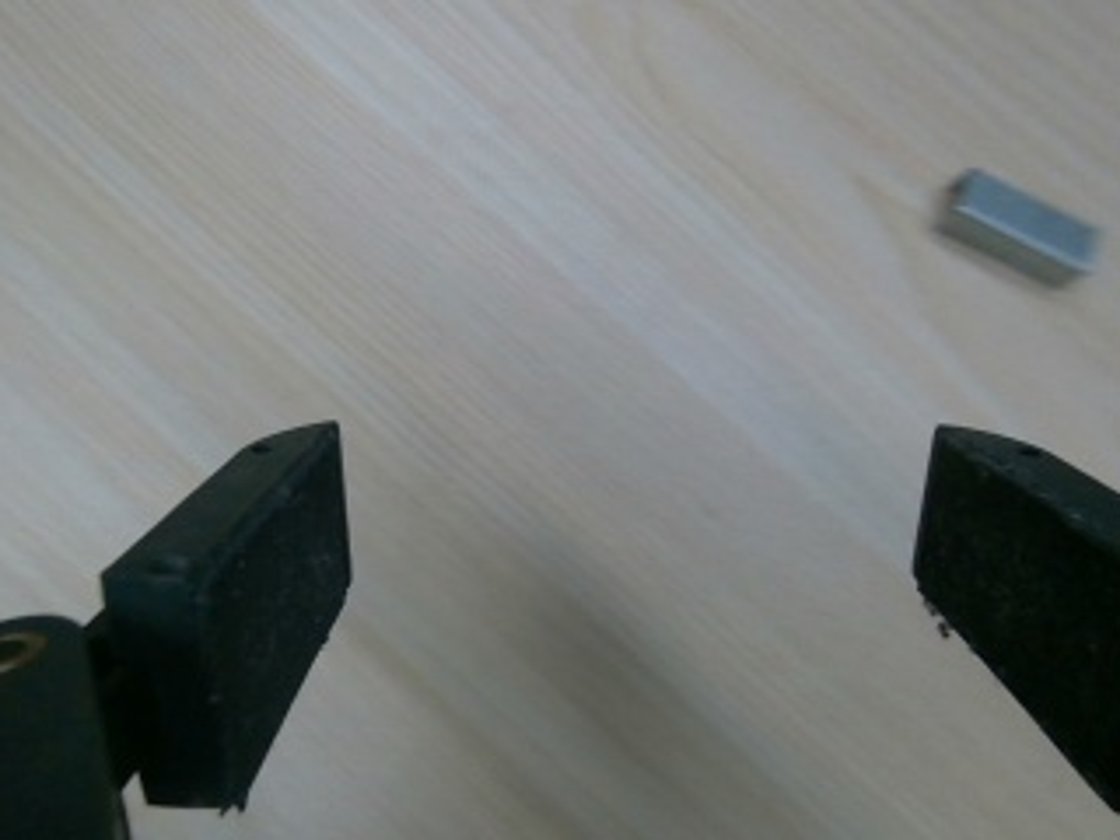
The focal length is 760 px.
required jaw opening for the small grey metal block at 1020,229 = 1.5cm
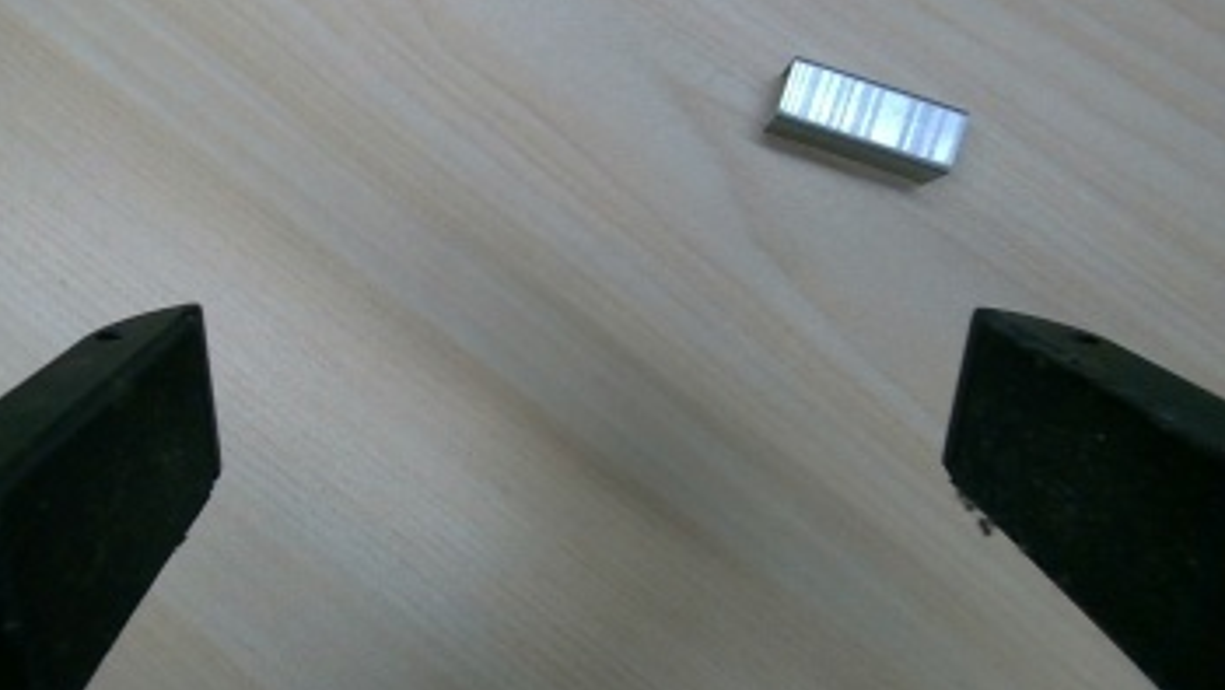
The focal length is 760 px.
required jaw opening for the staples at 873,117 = 1.4cm
